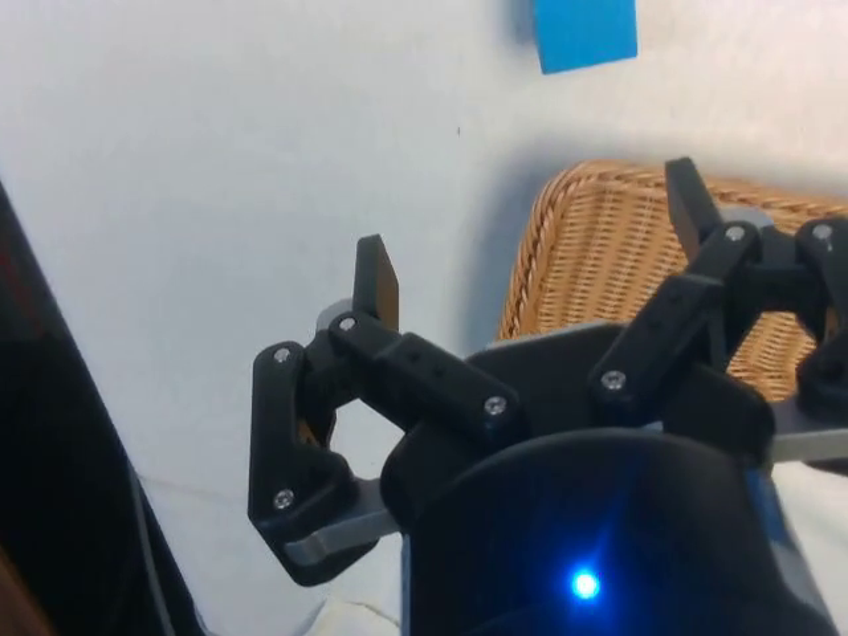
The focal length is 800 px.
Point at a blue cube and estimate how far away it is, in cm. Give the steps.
Pixel: (583, 32)
Edge pixels: (535, 38), (637, 30)
Size in the image = √((637 - 535)² + (38 - 30)²) = 102 px
Actual size ≈ 4.9 cm
Distance = focal length · actual size / size in the image = 800 · 4.9 / 102 = 38.4 cm
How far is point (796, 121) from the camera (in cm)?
47.4
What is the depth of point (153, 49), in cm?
46.1
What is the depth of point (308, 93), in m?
0.474
